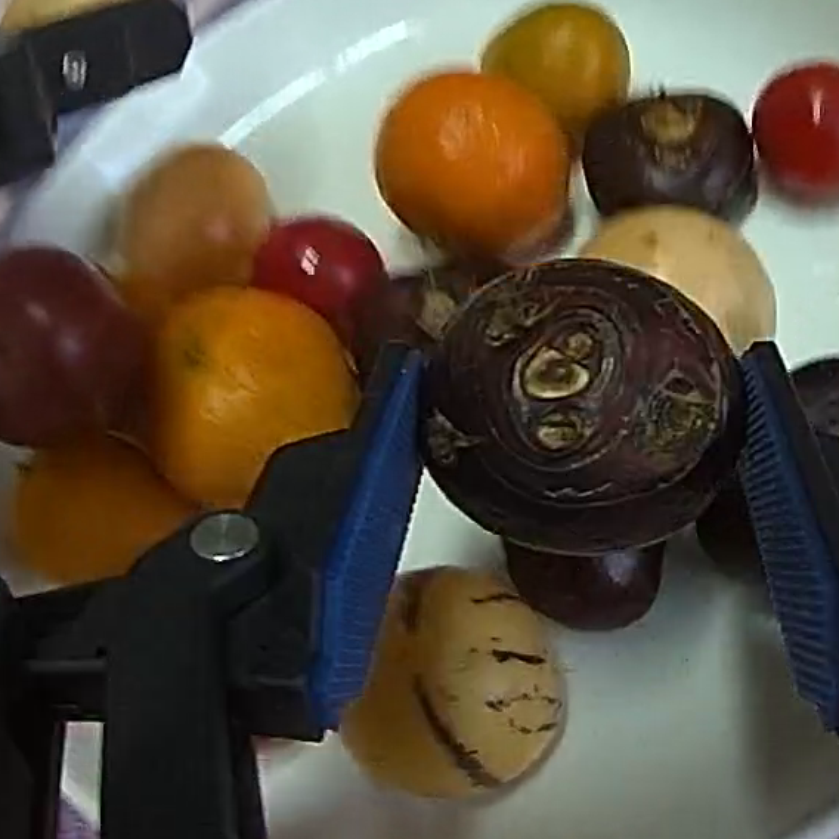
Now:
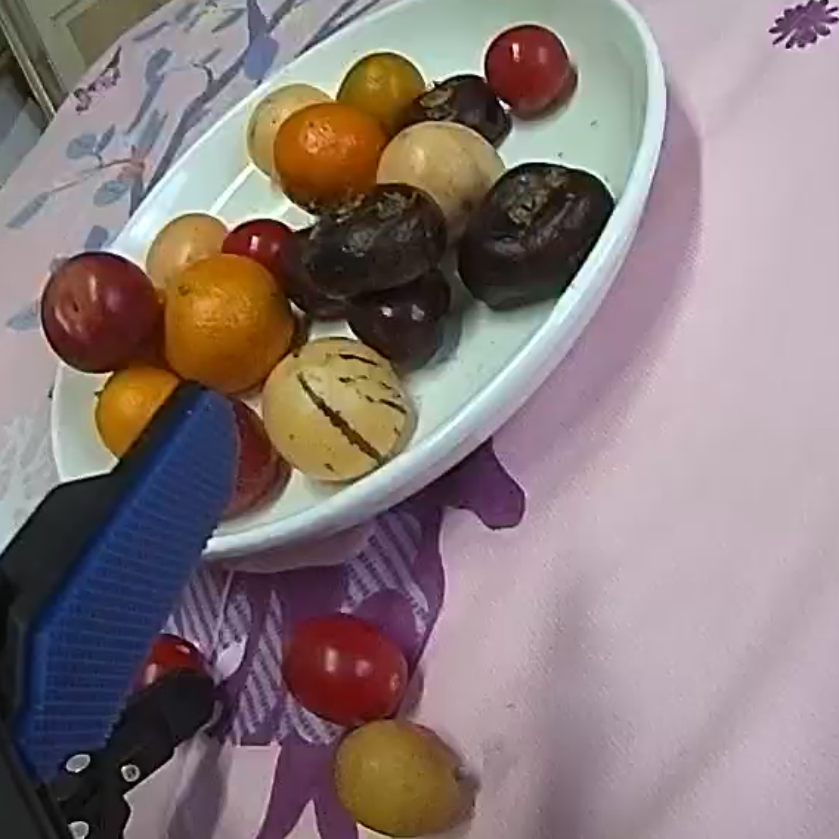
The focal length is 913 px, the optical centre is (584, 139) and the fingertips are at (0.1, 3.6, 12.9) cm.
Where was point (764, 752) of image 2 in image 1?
out of view
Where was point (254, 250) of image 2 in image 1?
[311, 280]
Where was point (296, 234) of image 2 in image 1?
[392, 276]
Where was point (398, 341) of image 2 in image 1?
[576, 602]
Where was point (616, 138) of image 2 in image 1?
out of view
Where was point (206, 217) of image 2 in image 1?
[234, 160]
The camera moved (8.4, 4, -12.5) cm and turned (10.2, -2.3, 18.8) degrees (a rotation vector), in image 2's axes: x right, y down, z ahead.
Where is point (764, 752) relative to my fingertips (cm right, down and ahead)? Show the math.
Match in image 1: out of view, so can't triangulate
Estimated depth: about 14.6 cm
Right of the camera: about 3.5 cm
Down from the camera: about 12.0 cm
From the fingertips = (right, down, depth) - fingertips = (3.5, 12.0, 14.6) - (0.1, 3.6, 12.9) = (3.4, 8.4, 1.7) cm
Between the fingers? no
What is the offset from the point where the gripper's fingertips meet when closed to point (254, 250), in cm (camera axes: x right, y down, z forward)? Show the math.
Match in image 1: (311, 280)
Lens distortion: noticeable, but triangulation still works here
Corrected for the turn = (311, 280) rotated by (-10.2, 2.3, -18.8) degrees = (426, 528)
Shift in y = 528 - 250 = 278 px
Pixels from centre = 528 - 139 = 389 px
Depth = (focal length * move down - pixels from centre * move ahead) / shift = (913 * 4 - 389 * (-12.5)) / 278 = (3652 - (-4862.5)) / 278 = 8514.5 / 278 = 30.6 cm
Right of the camera: about -11.7 cm
Down from the camera: about 3.9 cm
From the fingertips = (right, down, depth) - fingertips = (-11.7, 3.9, 30.6) - (0.1, 3.6, 12.9) = (-11.8, 0.3, 17.7) cm
Between the fingers? no
